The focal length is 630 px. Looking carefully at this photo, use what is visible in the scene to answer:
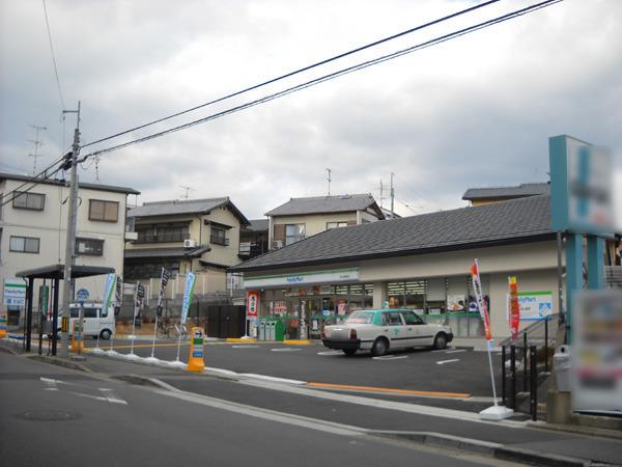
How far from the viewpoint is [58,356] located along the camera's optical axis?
21609 mm

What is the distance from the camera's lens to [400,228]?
31.1m

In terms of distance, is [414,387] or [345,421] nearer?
[345,421]

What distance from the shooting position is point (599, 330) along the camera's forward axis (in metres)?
2.36

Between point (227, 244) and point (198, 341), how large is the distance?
124 ft

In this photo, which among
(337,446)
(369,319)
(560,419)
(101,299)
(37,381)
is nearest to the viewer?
(337,446)

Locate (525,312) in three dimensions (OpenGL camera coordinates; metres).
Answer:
(7.83, -2.90, -23.08)

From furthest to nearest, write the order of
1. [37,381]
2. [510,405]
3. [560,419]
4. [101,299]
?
[101,299] > [37,381] > [510,405] > [560,419]

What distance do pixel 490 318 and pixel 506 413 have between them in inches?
529

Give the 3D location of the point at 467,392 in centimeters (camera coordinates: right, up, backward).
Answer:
(353, -360, -1428)

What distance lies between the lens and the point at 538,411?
11.1 meters

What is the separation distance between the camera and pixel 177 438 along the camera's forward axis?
325 inches

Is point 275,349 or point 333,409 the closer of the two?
point 333,409

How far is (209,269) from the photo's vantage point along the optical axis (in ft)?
175

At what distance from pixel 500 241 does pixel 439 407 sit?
12109 millimetres

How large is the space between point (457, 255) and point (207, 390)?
45.8ft

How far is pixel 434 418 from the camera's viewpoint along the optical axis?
11203 mm

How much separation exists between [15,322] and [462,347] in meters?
32.0

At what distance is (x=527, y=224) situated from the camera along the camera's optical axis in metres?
23.9

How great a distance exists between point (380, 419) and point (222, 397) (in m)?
3.90

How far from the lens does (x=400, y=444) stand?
29.5ft

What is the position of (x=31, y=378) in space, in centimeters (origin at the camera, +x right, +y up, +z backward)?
(-661, -342, -1491)

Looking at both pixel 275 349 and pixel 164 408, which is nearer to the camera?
pixel 164 408
